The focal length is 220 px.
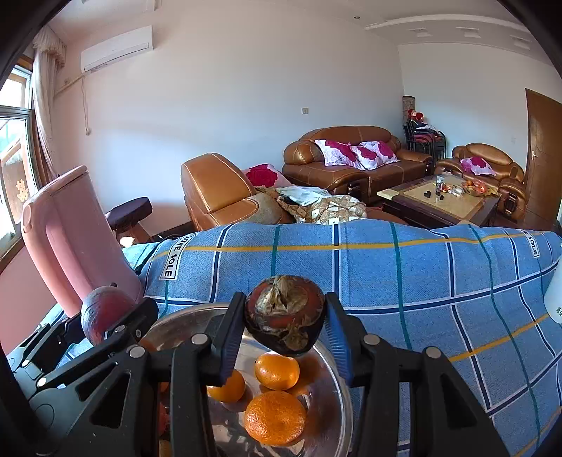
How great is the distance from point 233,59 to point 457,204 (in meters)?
2.581

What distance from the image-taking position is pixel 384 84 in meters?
2.766

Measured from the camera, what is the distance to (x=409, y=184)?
5.081 ft

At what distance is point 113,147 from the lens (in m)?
1.516

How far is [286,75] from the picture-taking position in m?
2.071

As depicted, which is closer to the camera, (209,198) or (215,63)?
(209,198)

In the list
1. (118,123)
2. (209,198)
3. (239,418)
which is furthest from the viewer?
(118,123)

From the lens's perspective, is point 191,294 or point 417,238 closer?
point 417,238

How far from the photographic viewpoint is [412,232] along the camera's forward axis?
0.822ft

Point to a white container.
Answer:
(555, 295)

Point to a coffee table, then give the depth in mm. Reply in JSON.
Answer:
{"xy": [439, 204], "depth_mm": 1170}

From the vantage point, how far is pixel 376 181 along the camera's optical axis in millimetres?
2025

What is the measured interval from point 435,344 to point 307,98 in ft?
9.574

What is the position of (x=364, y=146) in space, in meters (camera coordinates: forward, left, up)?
(2.410, -1.023, 1.209)

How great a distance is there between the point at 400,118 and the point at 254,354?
4502 millimetres

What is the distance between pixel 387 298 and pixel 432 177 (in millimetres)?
2096

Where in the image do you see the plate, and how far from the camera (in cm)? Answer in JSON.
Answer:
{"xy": [337, 383], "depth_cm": 13.7}

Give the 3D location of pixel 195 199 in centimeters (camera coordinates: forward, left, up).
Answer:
(128.9, 56.7, 27.5)

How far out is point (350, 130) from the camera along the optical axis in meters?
2.552

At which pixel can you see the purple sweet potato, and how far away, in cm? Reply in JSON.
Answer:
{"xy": [105, 313], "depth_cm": 9.8}

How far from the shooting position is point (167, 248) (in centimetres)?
32.0
